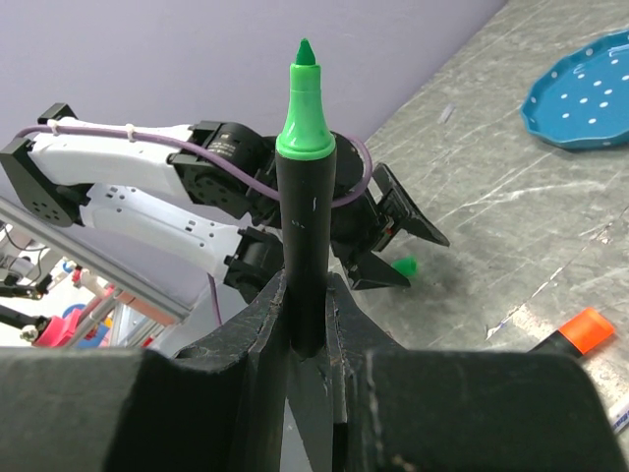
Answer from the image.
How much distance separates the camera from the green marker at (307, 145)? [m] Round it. 0.10 metres
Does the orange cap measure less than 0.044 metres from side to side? yes
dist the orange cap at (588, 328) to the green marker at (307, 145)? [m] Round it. 0.33 metres
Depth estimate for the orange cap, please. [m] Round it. 0.32 metres
